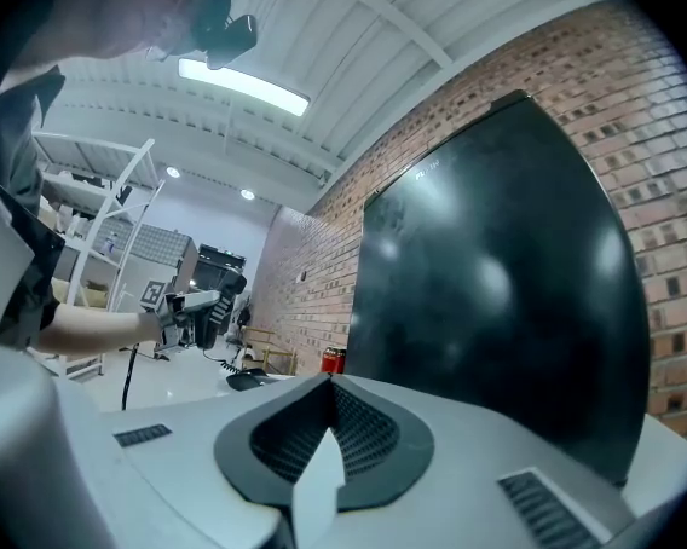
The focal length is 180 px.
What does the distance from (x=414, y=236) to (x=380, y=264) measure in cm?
8.4

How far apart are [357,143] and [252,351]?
3.231 meters

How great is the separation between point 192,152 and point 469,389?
9.506ft

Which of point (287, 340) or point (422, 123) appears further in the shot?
point (287, 340)

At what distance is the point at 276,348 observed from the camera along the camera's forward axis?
193.2 centimetres

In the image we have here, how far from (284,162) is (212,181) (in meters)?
4.299

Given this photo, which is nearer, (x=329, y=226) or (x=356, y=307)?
(x=356, y=307)

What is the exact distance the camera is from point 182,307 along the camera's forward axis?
283mm

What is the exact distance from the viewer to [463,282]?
0.184 meters

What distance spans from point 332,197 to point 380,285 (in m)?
1.729

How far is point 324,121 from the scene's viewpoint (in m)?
1.629

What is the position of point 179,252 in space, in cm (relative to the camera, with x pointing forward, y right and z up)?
(199.1, -225.9, 34.0)

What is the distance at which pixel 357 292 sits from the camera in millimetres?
374

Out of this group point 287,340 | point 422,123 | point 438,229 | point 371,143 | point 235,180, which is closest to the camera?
point 438,229

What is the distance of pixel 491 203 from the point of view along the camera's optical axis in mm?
173

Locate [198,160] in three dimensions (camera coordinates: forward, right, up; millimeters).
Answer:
(1705, -1783, 1467)

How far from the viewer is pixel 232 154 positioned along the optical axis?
1809mm

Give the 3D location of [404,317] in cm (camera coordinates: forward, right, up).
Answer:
(24.5, 8.6, -5.9)

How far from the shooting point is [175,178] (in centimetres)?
398.7

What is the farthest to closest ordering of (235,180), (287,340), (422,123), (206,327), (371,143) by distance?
(235,180) → (287,340) → (371,143) → (422,123) → (206,327)

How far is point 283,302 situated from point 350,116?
7.325 feet

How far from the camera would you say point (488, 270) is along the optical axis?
164 mm
